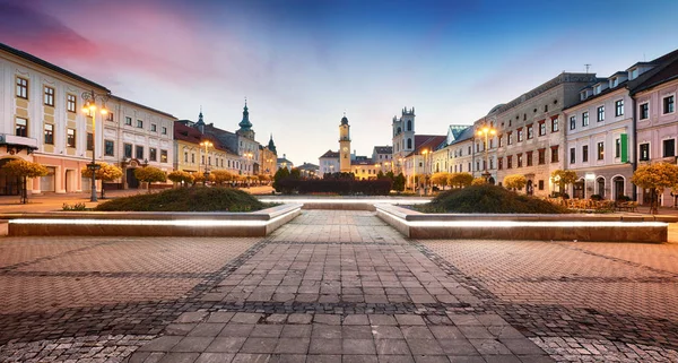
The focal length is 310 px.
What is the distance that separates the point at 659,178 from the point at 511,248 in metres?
14.2

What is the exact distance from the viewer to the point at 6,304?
4.40 metres

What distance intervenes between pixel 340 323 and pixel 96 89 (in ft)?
149

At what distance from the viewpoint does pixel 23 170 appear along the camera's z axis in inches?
802

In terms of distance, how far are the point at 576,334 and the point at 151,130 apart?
5443 centimetres

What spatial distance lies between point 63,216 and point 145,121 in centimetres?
4209

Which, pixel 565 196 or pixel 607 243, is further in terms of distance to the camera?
pixel 565 196

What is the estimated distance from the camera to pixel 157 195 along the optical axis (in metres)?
12.2

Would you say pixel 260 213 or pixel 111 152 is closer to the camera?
pixel 260 213

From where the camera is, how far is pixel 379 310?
4.29 meters

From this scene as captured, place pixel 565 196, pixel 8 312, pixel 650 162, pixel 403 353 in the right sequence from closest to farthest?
pixel 403 353 → pixel 8 312 → pixel 650 162 → pixel 565 196

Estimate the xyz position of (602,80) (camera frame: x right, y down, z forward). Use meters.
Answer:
(26.74, -10.19, 31.78)

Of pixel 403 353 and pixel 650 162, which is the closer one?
pixel 403 353

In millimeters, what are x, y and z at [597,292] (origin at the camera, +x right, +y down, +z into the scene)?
(4200, 1801, 5102)

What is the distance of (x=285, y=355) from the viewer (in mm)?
3119

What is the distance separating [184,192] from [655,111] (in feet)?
108

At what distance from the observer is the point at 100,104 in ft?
125

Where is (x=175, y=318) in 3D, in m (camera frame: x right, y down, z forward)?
(-2.07, 1.73, 3.97)

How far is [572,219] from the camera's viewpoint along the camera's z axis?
9898 mm

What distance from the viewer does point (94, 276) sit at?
5.73 metres

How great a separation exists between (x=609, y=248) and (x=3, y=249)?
16083 mm

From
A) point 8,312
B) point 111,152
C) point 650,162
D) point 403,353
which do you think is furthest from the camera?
point 111,152

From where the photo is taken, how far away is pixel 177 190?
12.7 meters
